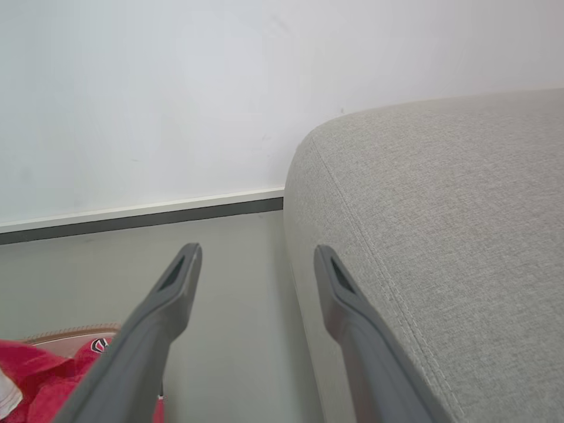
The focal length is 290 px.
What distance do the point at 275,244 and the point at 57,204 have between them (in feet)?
1.87

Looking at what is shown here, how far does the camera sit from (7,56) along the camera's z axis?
1.623 feet

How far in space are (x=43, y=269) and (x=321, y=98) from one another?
0.78 meters

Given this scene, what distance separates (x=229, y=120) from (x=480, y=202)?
0.52 metres

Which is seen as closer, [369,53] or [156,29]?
[156,29]

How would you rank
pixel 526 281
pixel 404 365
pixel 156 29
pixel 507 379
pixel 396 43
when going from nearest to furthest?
pixel 404 365 < pixel 507 379 < pixel 526 281 < pixel 156 29 < pixel 396 43

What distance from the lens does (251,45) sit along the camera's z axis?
0.56 metres

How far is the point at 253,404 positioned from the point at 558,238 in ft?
1.42

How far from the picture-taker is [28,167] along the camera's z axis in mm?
621

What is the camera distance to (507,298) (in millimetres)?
169

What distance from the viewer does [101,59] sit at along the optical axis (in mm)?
529

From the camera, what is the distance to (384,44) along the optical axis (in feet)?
1.93

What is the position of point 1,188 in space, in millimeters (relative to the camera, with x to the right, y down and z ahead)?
(-691, -61, 637)

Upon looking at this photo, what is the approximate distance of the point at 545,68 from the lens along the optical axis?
0.66 m

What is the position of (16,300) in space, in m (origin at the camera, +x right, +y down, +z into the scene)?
(-0.614, 0.203, 0.581)

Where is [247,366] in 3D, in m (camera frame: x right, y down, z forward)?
(-0.060, 0.267, 0.468)

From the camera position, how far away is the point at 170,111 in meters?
0.60

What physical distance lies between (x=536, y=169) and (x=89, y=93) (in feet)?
2.31

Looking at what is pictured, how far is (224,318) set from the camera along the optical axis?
545 millimetres

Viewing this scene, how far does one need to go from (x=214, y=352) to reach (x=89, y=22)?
0.63 meters

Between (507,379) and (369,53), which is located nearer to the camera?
(507,379)

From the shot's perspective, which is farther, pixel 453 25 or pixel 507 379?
pixel 453 25

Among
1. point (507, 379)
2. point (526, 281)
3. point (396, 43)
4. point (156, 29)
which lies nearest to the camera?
point (507, 379)
